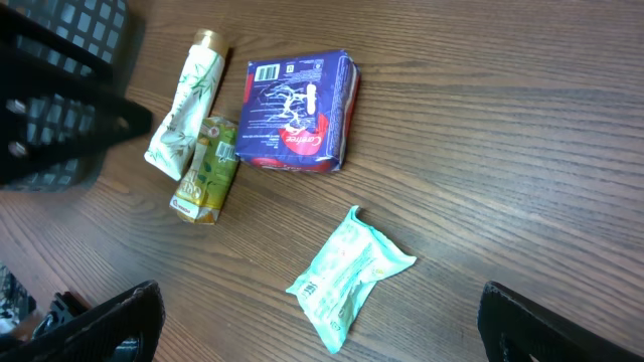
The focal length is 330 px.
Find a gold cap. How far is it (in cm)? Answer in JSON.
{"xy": [208, 39], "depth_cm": 44.3}
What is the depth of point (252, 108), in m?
0.368
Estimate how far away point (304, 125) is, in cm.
33.5
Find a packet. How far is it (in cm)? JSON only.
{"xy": [358, 259], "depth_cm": 31.0}
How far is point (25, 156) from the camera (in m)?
0.157
